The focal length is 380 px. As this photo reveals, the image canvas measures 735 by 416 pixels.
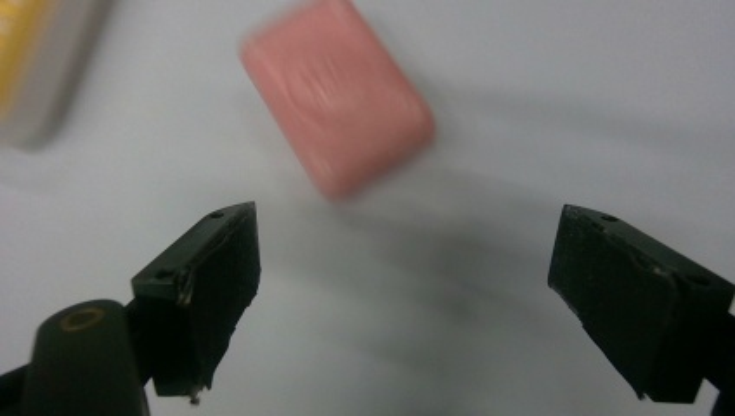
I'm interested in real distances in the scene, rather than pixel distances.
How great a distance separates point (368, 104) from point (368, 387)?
0.108 metres

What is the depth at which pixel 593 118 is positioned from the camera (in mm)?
156

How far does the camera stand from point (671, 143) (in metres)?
0.150

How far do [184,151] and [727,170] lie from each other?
229 mm

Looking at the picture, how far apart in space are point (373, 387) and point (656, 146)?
148mm

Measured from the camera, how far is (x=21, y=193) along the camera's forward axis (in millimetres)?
185

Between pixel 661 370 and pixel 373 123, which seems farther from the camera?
pixel 373 123

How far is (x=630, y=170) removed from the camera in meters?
0.150

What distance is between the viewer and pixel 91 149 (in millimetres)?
185

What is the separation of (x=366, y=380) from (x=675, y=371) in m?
0.107

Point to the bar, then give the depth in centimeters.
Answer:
(337, 108), 14.0 centimeters

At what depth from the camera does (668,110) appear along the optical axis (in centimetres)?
15.3

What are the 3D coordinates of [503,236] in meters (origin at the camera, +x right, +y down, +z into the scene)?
(0.055, 0.012, 0.152)

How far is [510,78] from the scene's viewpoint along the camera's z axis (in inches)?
6.48

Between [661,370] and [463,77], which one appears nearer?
[661,370]

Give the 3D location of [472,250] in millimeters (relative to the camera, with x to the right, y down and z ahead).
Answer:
(43, 17, 152)

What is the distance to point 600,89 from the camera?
0.520 ft

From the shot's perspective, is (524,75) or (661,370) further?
(524,75)
